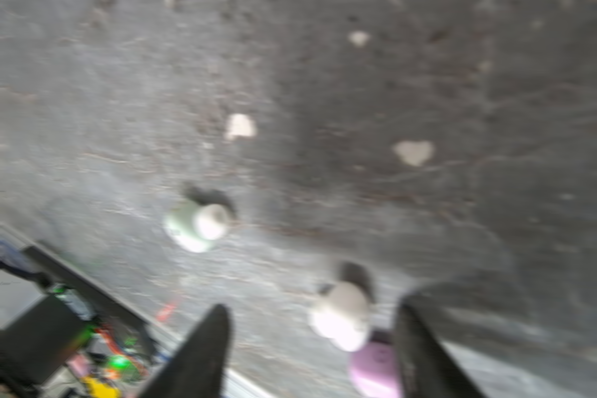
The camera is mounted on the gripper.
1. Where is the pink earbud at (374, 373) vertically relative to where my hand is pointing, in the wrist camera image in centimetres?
1.9 cm down
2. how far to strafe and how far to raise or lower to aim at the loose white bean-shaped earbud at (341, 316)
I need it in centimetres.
1.0 cm to the right; 0.5 cm up
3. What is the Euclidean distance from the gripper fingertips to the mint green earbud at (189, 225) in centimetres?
5.5 cm
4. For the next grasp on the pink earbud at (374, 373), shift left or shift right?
Right
